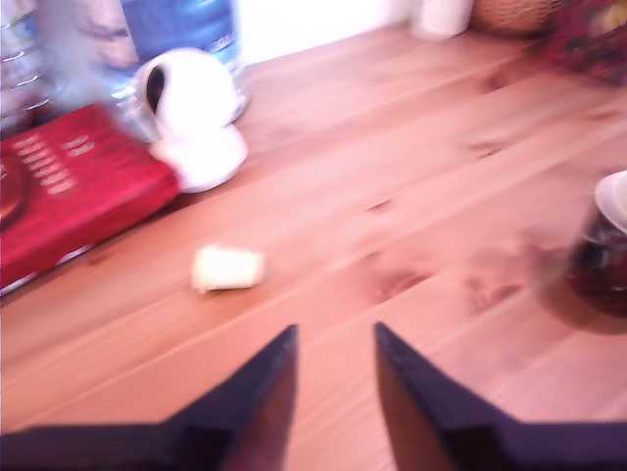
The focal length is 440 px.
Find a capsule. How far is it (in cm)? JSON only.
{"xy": [227, 268], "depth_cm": 33.4}
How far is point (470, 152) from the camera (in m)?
0.467
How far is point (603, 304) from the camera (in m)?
0.323
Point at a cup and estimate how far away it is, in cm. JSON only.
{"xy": [597, 257], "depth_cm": 30.9}
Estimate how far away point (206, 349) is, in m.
0.314
